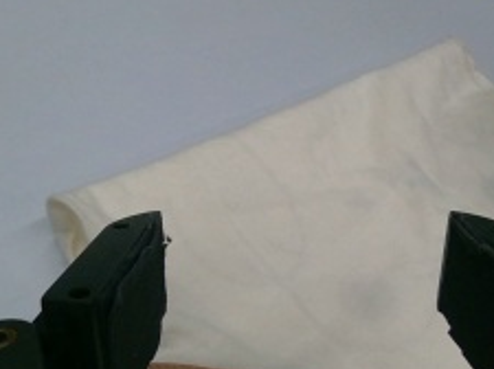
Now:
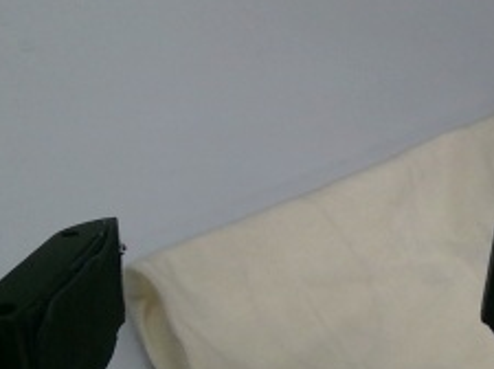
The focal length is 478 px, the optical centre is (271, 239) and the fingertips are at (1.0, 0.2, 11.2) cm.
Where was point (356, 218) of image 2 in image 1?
[278, 151]
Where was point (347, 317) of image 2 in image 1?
[271, 237]
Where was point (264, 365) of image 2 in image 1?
[190, 282]
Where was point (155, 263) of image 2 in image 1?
[79, 195]
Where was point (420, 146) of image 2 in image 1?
[341, 85]
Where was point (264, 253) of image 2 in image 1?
[187, 184]
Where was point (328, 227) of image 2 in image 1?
[250, 159]
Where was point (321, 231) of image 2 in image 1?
[243, 163]
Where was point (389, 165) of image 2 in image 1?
[310, 103]
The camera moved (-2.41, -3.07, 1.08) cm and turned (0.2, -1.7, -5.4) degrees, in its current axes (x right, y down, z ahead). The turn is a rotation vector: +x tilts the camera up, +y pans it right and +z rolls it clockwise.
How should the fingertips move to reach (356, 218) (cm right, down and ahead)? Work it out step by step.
Same point in image 1: (278, 151)
Lens distortion: small
Without the rotation = (278, 151) rotated by (-0.2, 1.7, 5.4) degrees = (300, 154)
Parallax in y = 154 - 218 = -64 px
Pixels from centre = 154 - 239 = -85 px
Depth = (focal length * move down - pixels from centre * move ahead) / parallax = (478 * (-3.07) - (-85) * 1.08) / (-64) = (-1467.46 - (-91.8)) / (-64) = -1375.66 / (-64) = 21.5 cm
Right of the camera = (x - centre x) * depth / focal length = (356 - 271) * 21.5 / 478 = 3.8 cm
Down from the camera = (y - centre y) * depth / focal length = (218 - 239) * 21.5 / 478 = -0.9 cm
Offset = (right, down, depth) - fingertips = (3.8, -0.9, 21.5) - (1.0, 0.2, 11.2) = (2.8, -1.1, 10.3) cm
Between the fingers? no
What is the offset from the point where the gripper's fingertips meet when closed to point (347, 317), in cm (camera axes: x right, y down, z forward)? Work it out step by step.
Same point in image 1: (271, 237)
Lens distortion: small
Without the rotation = (271, 237) rotated by (-0.2, 1.7, 5.4) degrees = (285, 239)
Parallax in y = 239 - 317 = -78 px
Pixels from centre = 239 - 239 = 0 px
Depth = (focal length * move down - pixels from centre * move ahead) / parallax = (478 * (-3.07) - 0 * 1.08) / (-78) = (-1467.46 - 0) / (-78) = -1467.46 / (-78) = 18.8 cm
Right of the camera = (x - centre x) * depth / focal length = (347 - 271) * 18.8 / 478 = 3.0 cm
Down from the camera = (y - centre y) * depth / focal length = (317 - 239) * 18.8 / 478 = 3.1 cm
Offset = (right, down, depth) - fingertips = (3.0, 3.1, 18.8) - (1.0, 0.2, 11.2) = (2.0, 2.9, 7.6) cm
Between the fingers? no
